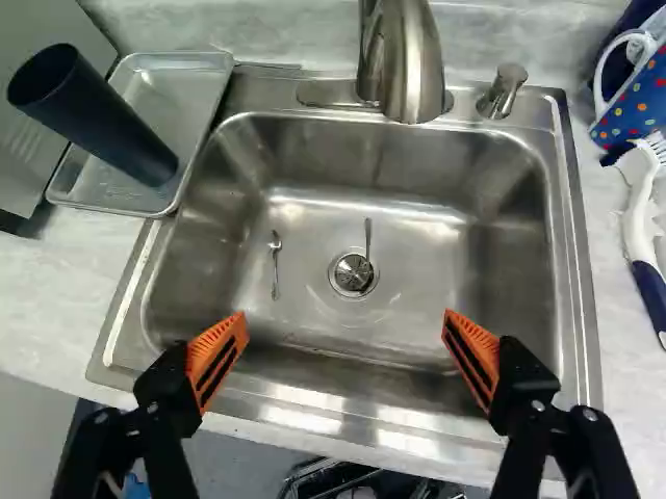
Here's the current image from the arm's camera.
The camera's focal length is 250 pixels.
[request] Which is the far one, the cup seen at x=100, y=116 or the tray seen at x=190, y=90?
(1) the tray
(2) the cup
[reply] 1
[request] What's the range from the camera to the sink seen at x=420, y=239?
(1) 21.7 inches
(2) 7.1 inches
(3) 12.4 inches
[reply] 1
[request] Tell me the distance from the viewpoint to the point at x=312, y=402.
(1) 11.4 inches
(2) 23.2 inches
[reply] 1
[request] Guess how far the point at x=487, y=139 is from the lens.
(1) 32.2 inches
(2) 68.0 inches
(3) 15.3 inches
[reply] 3
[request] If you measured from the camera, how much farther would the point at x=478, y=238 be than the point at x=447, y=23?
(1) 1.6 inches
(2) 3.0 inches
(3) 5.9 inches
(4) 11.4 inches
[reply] 3
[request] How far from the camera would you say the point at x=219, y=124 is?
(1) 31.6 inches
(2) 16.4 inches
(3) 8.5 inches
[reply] 2
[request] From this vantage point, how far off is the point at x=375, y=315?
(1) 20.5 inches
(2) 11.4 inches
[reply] 1
